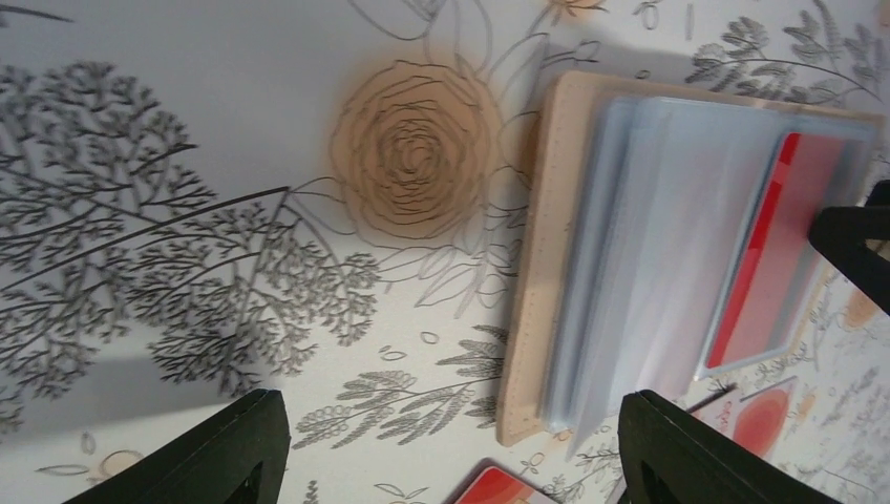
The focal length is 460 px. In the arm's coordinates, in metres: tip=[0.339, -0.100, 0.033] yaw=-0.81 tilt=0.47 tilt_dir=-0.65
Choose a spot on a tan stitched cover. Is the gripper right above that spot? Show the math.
Tan stitched cover: at (532, 263)
Going straight down, the gripper lands at: (410, 353)
Error right in the picture ≈ 0.034 m
Error up in the picture ≈ 0.020 m
Picture right, in the arm's axes = (cos(yaw), sin(yaw)) = (cos(-0.81), sin(-0.81)) = (0.689, -0.724)
Picture up, in the arm's axes = (-sin(yaw), cos(yaw)) = (0.724, 0.689)
Move = error right × picture right + error up × picture up = 0.034 × (0.689, -0.724) + 0.020 × (0.724, 0.689) = (0.038, -0.011) m
Goal = tip + move = (0.339, -0.100) + (0.038, -0.011) = (0.377, -0.111) m
Distance to move = √(0.038² + (-0.011)²) = 0.040 m
Lined up (within 0.02 m)? 0.040 ≥ 0.02, so no
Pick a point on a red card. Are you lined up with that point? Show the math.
Red card: at (782, 263)
Going straight down, the gripper lands at: (410, 353)
Error right in the picture ≈ 0.144 m
Error up in the picture ≈ -0.001 m
Picture right, in the arm's axes = (cos(yaw), sin(yaw)) = (cos(-0.81), sin(-0.81)) = (0.689, -0.724)
Picture up, in the arm's axes = (-sin(yaw), cos(yaw)) = (0.724, 0.689)
Move = error right × picture right + error up × picture up = 0.144 × (0.689, -0.724) + (-0.001) × (0.724, 0.689) = (0.098, -0.105) m
Goal = tip + move = (0.339, -0.100) + (0.098, -0.105) = (0.437, -0.205) m
Distance to move = √(0.098² + (-0.105)²) = 0.144 m
Lined up (within 0.02 m)? 0.144 ≥ 0.02, so no
